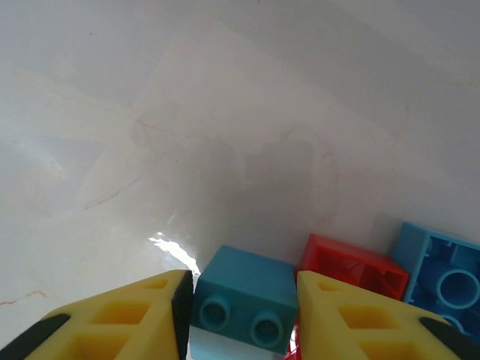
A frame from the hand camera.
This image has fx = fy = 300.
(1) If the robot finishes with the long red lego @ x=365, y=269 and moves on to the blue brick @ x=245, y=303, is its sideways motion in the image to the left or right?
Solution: left
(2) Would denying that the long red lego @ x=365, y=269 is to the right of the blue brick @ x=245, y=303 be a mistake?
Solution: yes
